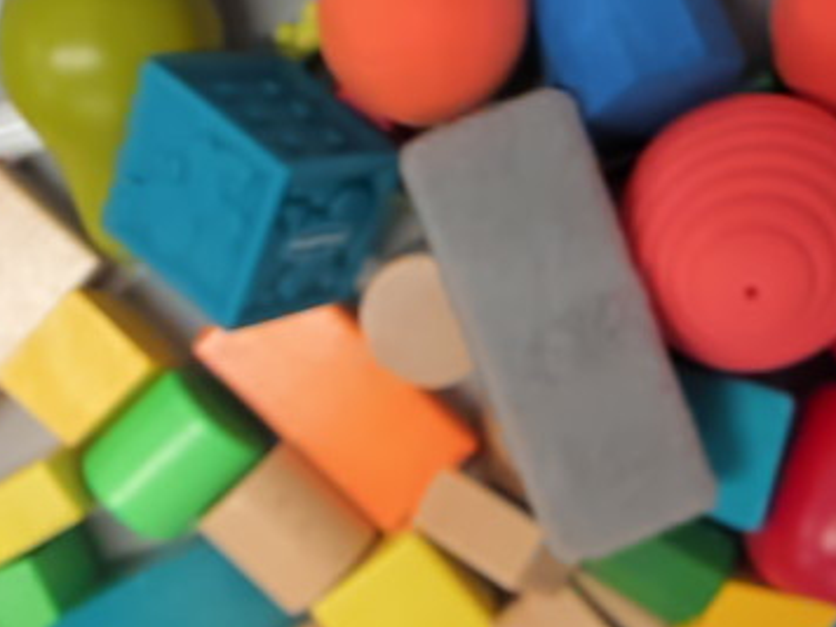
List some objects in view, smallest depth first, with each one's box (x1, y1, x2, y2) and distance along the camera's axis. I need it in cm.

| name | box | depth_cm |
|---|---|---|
| blue block | [103, 52, 397, 326] | 31.5 |
| gray rectangular block | [402, 89, 716, 561] | 32.8 |
| blue block | [679, 366, 796, 531] | 36.3 |

